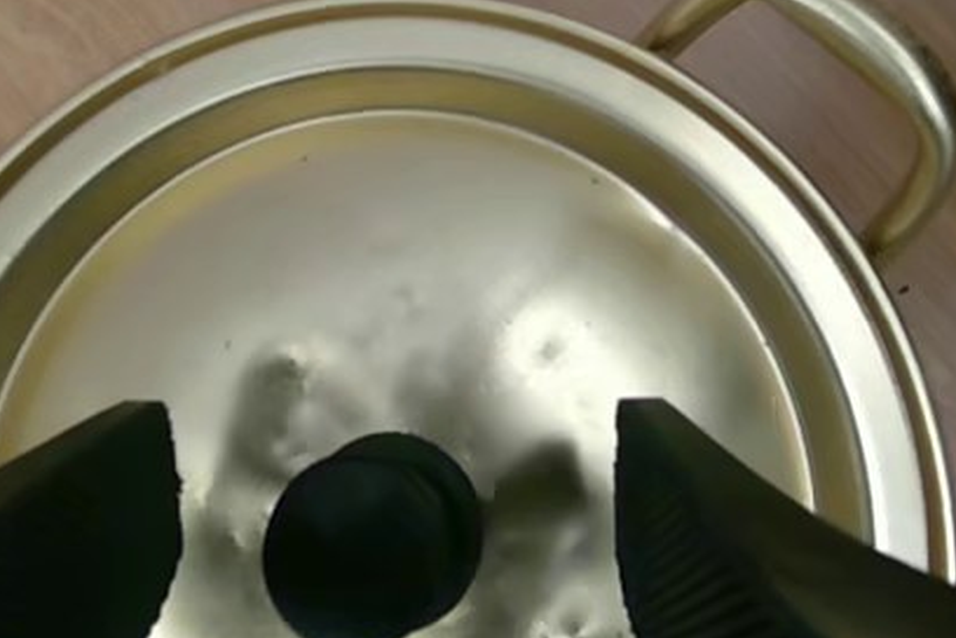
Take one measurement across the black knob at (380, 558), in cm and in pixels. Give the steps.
Real size ≈ 2.5 cm
Opposite edges: (327, 457), (418, 630)
Size in the image = √((418 - 327)² + (630 - 457)²) = 195 px
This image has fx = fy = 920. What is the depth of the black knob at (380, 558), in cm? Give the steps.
Depth = focal length · real size / size in the image = 920 · 2.5 / 195 = 11.8 cm
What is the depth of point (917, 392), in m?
0.145
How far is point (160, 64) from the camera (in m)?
0.157
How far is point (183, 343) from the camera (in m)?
0.155
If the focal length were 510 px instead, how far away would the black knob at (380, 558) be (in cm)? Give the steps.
Depth = focal length · real size / size in the image = 510 · 2.5 / 195 = 6.5 cm
